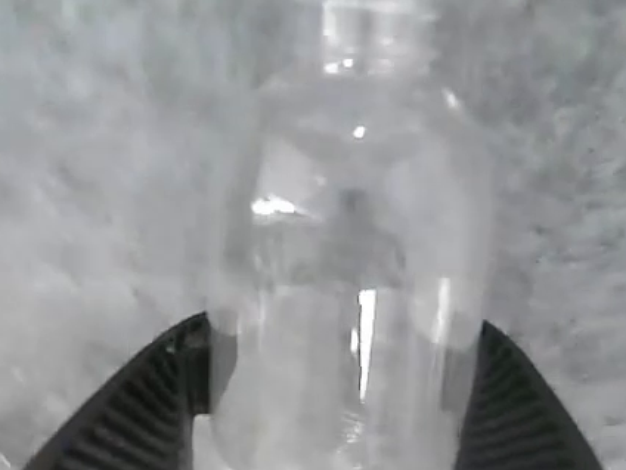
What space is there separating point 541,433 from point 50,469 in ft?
0.218

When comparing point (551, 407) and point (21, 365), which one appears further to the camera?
point (21, 365)

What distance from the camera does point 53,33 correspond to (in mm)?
114

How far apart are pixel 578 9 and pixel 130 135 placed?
0.079 meters

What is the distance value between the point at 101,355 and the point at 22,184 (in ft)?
0.127

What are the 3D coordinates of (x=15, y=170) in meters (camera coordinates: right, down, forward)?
(-0.055, -0.012, 0.124)

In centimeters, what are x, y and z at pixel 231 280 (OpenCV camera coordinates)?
(-1.5, 0.8, 12.4)

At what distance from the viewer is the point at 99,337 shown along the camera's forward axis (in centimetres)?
13.8

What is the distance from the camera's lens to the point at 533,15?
0.357 ft

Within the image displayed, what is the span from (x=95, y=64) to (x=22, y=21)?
0.044 ft

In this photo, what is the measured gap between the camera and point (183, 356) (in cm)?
11.5

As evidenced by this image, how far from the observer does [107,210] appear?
0.126 meters

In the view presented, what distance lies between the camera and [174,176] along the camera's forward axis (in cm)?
12.3

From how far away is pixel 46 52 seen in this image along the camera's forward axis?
0.115 metres

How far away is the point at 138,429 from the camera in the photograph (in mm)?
97

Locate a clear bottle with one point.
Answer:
[355, 166]
